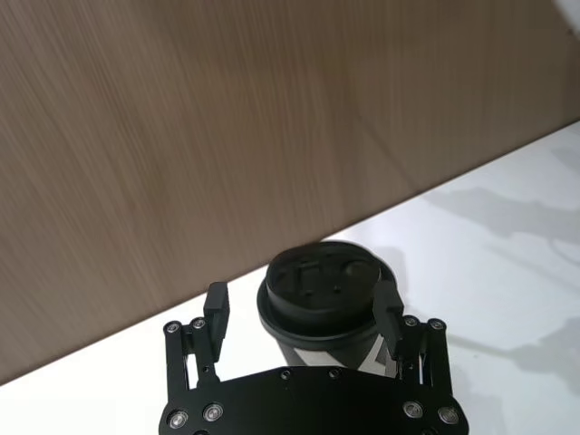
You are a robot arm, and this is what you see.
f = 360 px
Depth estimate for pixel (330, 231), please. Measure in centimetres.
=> Roughly 44.7 centimetres.
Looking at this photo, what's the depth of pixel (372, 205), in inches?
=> Depth: 18.2 inches.
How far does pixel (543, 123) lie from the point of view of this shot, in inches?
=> 22.3 inches or so.
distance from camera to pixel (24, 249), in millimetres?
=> Depth: 308 millimetres.
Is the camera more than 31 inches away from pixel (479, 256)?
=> No
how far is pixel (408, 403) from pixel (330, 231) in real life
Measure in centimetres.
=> I'd say 35.2 centimetres.
